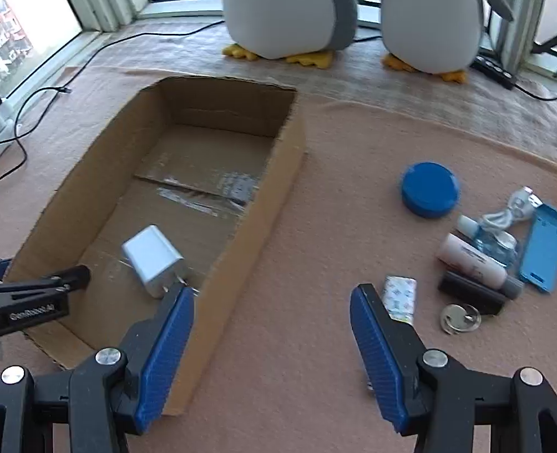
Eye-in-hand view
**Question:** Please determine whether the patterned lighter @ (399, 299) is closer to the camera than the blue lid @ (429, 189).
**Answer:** Yep.

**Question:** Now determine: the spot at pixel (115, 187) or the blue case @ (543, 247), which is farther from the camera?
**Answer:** spot at pixel (115, 187)

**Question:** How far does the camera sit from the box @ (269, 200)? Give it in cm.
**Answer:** 24.1

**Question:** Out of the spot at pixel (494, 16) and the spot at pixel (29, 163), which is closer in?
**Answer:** spot at pixel (494, 16)

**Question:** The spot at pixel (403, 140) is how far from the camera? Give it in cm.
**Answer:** 30.0

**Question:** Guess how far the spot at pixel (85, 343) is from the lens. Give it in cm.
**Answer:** 23.8

